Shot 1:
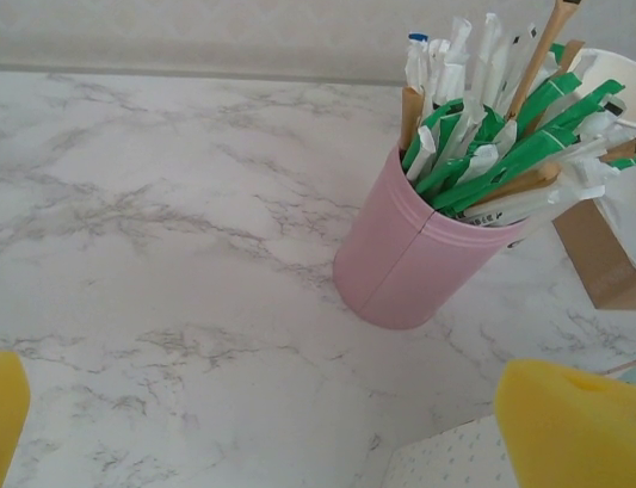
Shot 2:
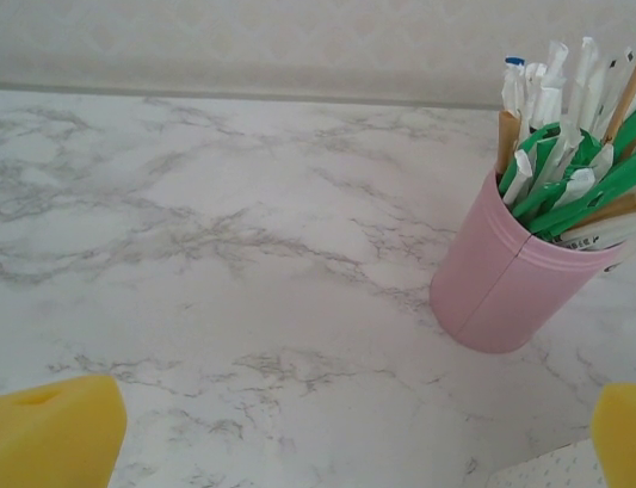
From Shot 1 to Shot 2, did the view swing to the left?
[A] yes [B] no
A
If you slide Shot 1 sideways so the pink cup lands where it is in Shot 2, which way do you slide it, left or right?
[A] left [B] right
B
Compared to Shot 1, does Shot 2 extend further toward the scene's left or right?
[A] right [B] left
B
